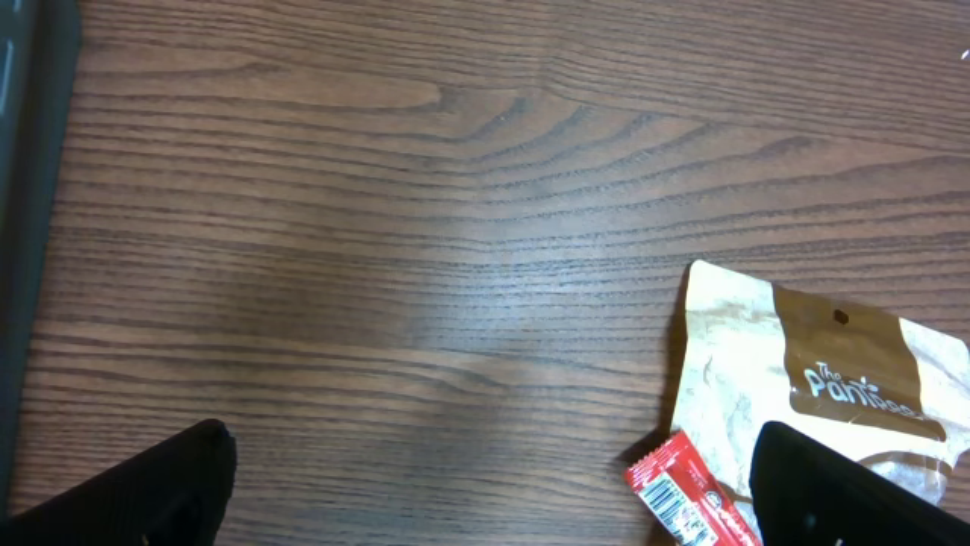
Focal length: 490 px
Query: In the tool frame, what is the left/right and up/down move toward the red wrapper @ column 672, row 480? I need it in millimetres. No need to be exact. Reply in plain English.
Result: Jog 81 mm right and 101 mm down.
